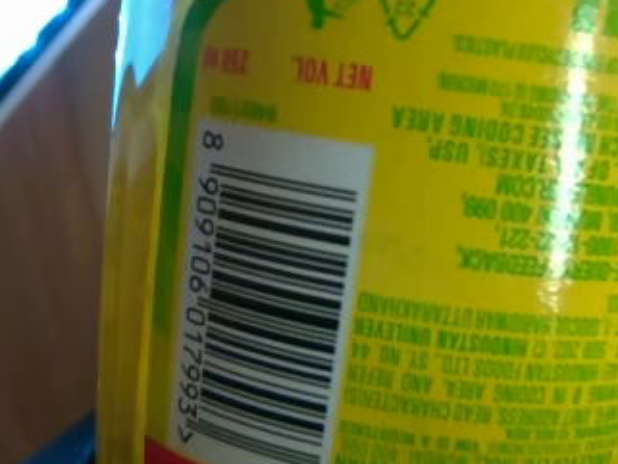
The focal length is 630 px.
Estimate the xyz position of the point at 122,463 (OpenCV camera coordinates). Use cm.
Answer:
(-2.0, 2.5, 7.0)

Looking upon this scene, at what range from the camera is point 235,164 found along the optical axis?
5.5 cm

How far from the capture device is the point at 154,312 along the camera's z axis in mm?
62

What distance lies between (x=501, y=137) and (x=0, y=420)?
34.4 cm

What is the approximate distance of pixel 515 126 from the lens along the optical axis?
0.050 metres

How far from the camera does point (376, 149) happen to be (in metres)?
0.052

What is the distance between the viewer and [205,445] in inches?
2.41

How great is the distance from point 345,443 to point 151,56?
0.129 feet

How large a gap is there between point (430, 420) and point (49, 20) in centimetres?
11.0

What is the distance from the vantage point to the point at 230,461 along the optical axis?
6.0 centimetres

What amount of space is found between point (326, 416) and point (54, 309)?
32.6 cm

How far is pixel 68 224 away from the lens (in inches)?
13.24

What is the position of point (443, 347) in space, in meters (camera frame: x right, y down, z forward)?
(0.012, 0.010, 0.054)

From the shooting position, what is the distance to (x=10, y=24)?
11.7 centimetres

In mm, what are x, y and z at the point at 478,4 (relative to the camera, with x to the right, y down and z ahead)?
(14, -18, 49)

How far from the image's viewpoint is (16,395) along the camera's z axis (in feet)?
1.109

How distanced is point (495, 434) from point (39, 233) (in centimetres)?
29.2
